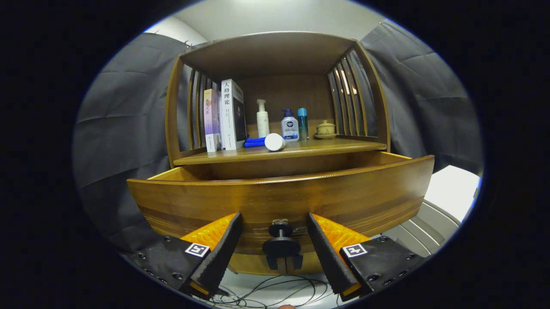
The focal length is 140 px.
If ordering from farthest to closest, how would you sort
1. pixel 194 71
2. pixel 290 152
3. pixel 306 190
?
pixel 194 71 > pixel 290 152 > pixel 306 190

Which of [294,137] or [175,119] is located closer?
[175,119]

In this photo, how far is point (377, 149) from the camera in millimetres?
281

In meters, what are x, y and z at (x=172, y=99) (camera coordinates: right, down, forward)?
(-0.289, -0.190, 0.265)

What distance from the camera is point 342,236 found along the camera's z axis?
3.50 inches

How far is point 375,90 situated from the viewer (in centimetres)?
26.3

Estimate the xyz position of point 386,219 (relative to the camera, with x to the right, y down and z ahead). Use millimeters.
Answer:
(172, 109, 153)

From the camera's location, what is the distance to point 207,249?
0.07 m

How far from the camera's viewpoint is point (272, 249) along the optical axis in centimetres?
10.9

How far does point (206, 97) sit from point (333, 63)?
0.53 m

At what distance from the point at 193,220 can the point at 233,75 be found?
0.65 m

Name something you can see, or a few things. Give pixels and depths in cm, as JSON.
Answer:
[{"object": "drawer", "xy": [284, 198], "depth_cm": 14.1}, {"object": "white jar", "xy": [274, 142], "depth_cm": 28.9}, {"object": "blue cloth", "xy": [255, 141], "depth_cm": 46.5}, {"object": "counter", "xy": [300, 150], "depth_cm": 29.1}, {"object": "small lidded pot", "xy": [325, 128], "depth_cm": 51.4}]

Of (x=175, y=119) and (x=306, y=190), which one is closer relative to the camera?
(x=306, y=190)

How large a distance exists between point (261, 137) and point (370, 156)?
0.35m

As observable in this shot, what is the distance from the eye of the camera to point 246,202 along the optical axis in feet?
0.47

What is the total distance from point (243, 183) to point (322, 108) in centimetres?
60.6

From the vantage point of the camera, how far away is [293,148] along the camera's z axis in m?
0.33

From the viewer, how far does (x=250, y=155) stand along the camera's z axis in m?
0.29
